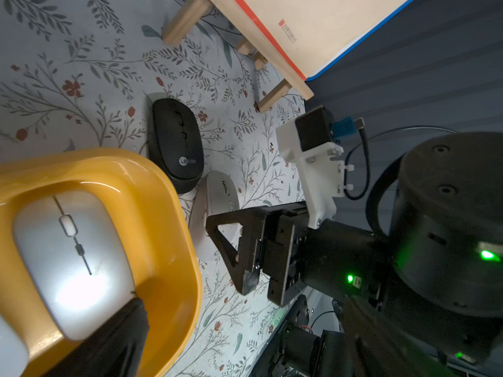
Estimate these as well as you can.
From the camera's view, which way should the silver mouse located at (x=66, y=236) not be slid if it is meant to get closer to the black mouse located at (x=175, y=138) sideways: left or right? left
Counting the silver mouse located at (x=66, y=236) and the black mouse located at (x=175, y=138), how many lie further left in the image than the black mouse located at (x=175, y=138): none or one? one
With +z pointing forward from the camera, does the silver mouse located at (x=66, y=236) have the greater z coordinate compared with the white mouse located at (x=217, y=199)? no
